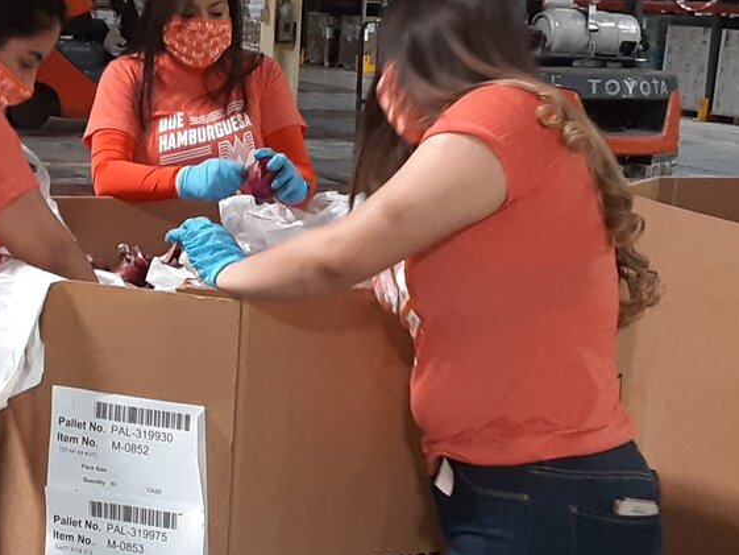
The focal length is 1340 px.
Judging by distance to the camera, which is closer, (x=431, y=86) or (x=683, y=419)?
(x=431, y=86)

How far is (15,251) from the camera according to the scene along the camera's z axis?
6.00 ft

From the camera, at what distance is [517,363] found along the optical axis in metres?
1.63

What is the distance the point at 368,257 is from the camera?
1.55 m

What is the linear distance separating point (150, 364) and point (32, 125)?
968 cm

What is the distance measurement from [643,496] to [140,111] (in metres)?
1.81

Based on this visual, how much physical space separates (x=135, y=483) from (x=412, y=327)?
0.43 metres

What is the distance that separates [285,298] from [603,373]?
0.41 meters

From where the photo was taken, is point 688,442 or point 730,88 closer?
point 688,442

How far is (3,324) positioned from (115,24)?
35.2 feet

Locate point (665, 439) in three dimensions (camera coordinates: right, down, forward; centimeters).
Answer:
(52, 29, 241)

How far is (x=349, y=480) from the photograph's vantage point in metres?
1.83

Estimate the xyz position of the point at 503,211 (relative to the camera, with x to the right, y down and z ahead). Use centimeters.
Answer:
(16, -8, 159)

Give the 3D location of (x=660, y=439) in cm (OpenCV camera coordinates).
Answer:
(52, 29, 242)

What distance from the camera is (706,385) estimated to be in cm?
232

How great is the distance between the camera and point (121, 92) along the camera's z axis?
3.13 metres

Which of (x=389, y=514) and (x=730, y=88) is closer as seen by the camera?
(x=389, y=514)

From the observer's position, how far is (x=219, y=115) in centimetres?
315

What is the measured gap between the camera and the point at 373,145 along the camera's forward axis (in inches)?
72.8

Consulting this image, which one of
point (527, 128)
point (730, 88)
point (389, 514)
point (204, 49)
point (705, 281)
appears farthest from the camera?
point (730, 88)

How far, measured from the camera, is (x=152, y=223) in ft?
9.15

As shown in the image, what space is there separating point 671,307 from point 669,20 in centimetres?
1175

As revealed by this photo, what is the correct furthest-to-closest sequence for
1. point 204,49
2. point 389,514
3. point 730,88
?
point 730,88 > point 204,49 > point 389,514
